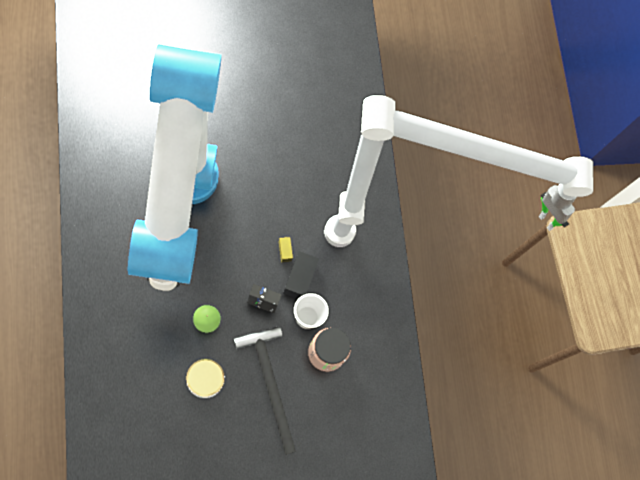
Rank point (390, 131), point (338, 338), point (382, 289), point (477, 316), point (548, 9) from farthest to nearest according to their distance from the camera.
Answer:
point (548, 9)
point (477, 316)
point (382, 289)
point (338, 338)
point (390, 131)

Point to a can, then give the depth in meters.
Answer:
[205, 378], 2.057 meters

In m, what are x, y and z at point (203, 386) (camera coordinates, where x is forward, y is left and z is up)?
(2.051, 0.264, -0.332)

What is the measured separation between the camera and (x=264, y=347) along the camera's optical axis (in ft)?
6.915

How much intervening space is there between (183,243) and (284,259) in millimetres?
520

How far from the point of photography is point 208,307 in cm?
209.0

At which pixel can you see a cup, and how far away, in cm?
(310, 311), 216.7 cm

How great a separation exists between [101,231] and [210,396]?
1.554ft

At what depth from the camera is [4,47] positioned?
10.475 feet

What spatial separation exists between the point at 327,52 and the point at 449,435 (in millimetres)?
1365

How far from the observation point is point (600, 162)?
3.338 metres

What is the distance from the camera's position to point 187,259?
1.679 m

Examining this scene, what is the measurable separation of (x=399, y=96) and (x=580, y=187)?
1676 mm

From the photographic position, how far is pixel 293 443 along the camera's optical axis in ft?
6.751

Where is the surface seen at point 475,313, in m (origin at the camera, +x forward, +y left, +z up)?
(3.142, -0.539, -0.255)

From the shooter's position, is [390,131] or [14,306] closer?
[390,131]

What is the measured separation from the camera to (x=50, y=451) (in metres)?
2.824

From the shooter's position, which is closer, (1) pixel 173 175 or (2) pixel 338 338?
(1) pixel 173 175

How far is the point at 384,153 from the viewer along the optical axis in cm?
231.7
